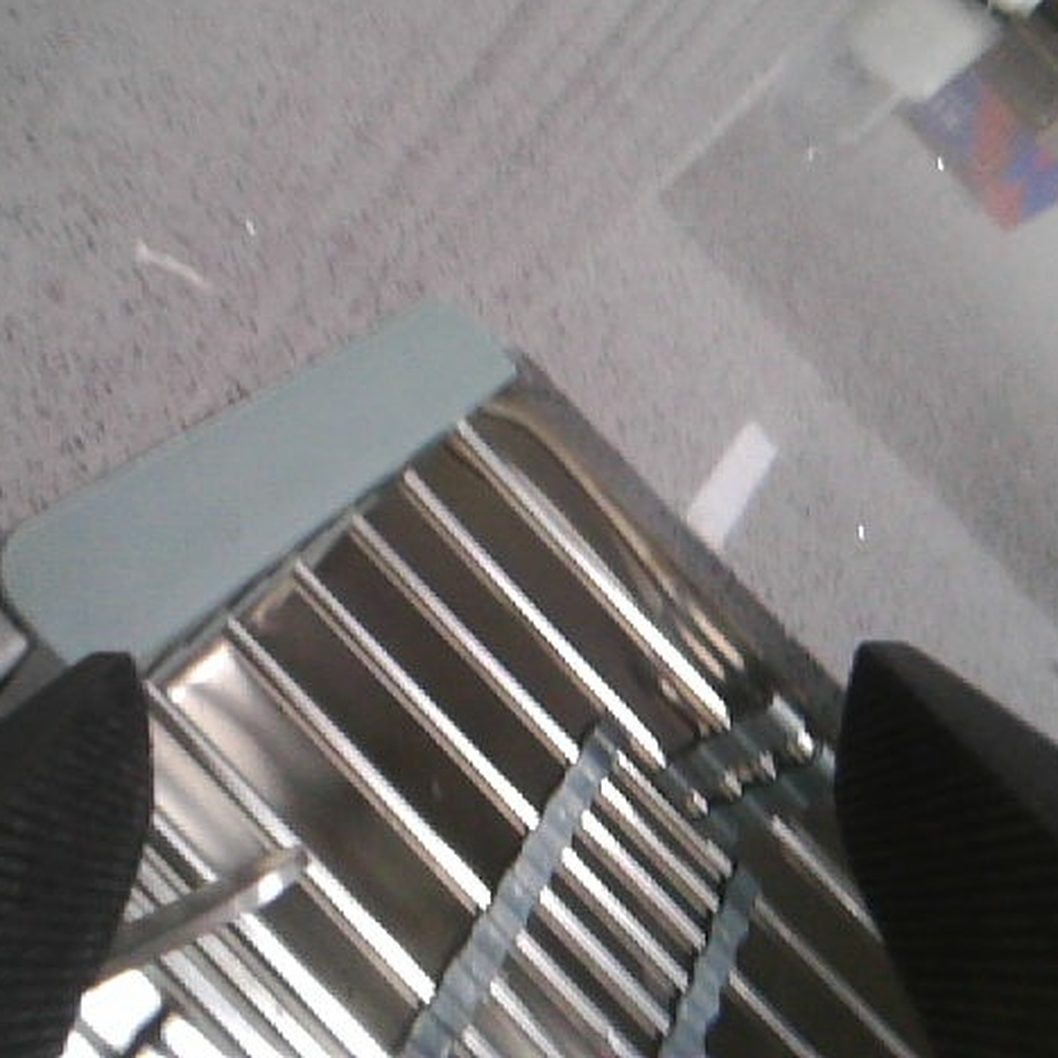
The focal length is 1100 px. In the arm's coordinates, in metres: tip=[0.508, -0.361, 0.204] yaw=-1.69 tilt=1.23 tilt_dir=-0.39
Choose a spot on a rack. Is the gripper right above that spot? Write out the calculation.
Rack: at (484, 652)
Going straight down, the gripper lands at: (70, 1035)
Offset right in the picture ≈ 0.125 m
Offset up in the picture ≈ 0.155 m
Picture right, in the arm's axes = (cos(yaw), sin(yaw)) = (cos(-1.69), sin(-1.69)) = (-0.119, -0.993)
Picture up, in the arm's axes = (-sin(yaw), cos(yaw)) = (0.993, -0.119)
Move = offset right × picture right + offset up × picture up = 0.125 × (-0.119, -0.993) + 0.155 × (0.993, -0.119) = (0.139, -0.143) m
New position = tip + move = (0.508, -0.361) + (0.139, -0.143) = (0.647, -0.504) m
Distance to move = √(0.139² + (-0.143)²) = 0.199 m
Lined up (within 0.02 m)? 0.199 ≥ 0.02, so no
